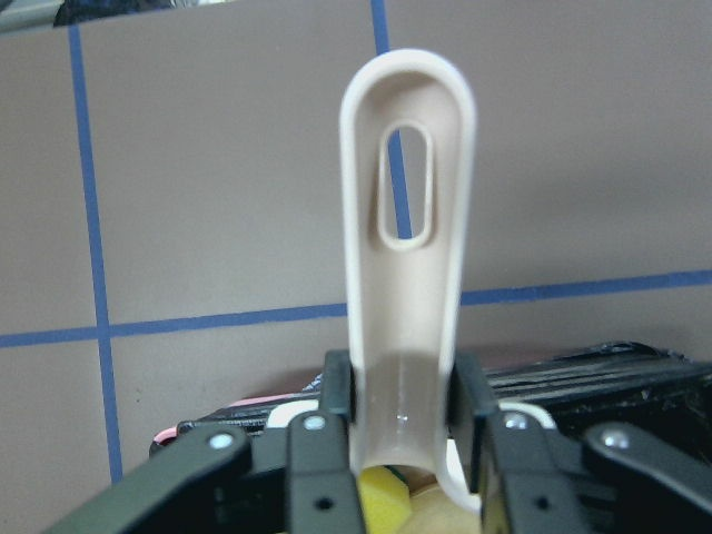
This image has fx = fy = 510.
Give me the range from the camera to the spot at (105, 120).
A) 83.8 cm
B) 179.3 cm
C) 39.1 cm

C)

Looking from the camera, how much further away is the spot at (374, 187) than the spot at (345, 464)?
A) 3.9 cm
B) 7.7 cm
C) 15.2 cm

A)

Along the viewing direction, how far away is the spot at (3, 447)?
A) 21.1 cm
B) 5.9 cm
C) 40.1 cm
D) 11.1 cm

C)

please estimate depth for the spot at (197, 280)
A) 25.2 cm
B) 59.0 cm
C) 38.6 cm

C)

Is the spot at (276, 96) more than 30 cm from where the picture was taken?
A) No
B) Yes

B)

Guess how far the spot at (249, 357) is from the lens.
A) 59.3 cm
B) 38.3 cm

B)

